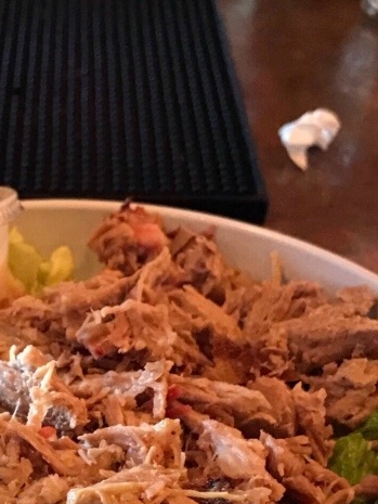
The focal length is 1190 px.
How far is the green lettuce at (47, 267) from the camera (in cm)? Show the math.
Opposite edges: (8, 261), (74, 261)
Physical size ≈ 2.1 cm
Size in the image = 74 - 8 = 66 px
Distance from the camera = focal length * physical size / size in the image = 1190 * 2.1 / 66 = 37.9 cm
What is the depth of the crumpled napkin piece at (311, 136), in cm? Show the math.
Opposite edges: (289, 158), (335, 113)
Physical size ≈ 2.7 cm
Size in the image = sqrt((335 - 289)^2 + (158 - 113)^2) = 64 px
Distance from the camera = focal length * physical size / size in the image = 1190 * 2.7 / 64 = 50.2 cm
